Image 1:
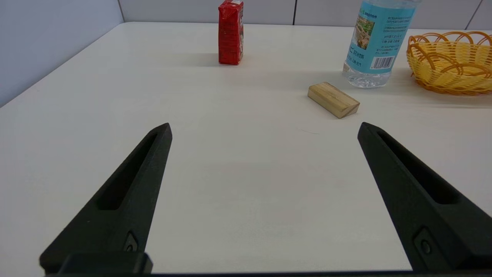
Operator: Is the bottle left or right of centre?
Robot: right
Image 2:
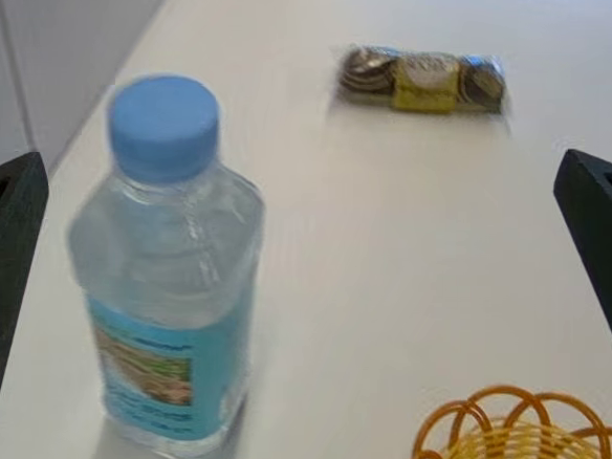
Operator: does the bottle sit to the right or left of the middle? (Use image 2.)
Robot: left
